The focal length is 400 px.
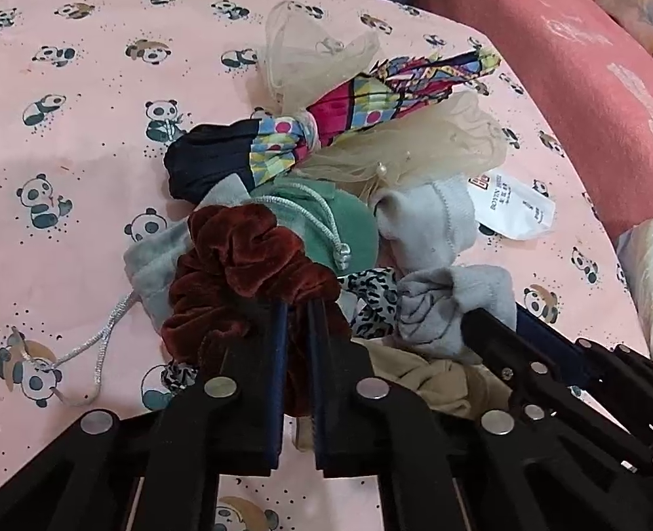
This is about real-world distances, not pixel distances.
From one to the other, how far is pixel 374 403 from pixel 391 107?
0.158 m

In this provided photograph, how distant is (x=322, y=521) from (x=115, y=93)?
0.898 ft

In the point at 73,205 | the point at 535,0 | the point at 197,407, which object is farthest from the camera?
the point at 535,0

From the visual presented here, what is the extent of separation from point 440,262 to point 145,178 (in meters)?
0.167

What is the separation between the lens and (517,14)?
19.03 inches

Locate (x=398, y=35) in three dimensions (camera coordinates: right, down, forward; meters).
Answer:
(0.077, -0.228, 0.355)

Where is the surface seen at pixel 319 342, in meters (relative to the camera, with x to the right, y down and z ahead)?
(-0.002, 0.020, 0.102)

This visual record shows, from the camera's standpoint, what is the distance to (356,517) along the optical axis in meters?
0.164

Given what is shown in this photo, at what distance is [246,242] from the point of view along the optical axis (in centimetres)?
14.4

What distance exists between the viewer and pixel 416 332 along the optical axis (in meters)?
0.175

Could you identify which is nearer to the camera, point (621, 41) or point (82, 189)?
point (82, 189)

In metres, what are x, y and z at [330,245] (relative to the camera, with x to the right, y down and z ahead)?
(0.002, -0.009, 0.177)

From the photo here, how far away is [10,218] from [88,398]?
106 mm

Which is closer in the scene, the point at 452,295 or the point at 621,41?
the point at 452,295

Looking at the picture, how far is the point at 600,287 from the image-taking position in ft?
0.937

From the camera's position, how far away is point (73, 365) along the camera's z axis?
15.4 cm

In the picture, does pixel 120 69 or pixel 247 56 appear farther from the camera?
pixel 247 56

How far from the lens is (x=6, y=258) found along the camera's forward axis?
158 millimetres

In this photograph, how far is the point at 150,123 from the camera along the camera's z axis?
0.218 metres

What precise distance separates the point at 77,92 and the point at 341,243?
20.0cm

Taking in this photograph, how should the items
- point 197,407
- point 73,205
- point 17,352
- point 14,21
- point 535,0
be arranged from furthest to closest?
point 535,0, point 14,21, point 73,205, point 17,352, point 197,407

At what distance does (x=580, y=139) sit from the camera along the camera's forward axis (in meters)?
0.481
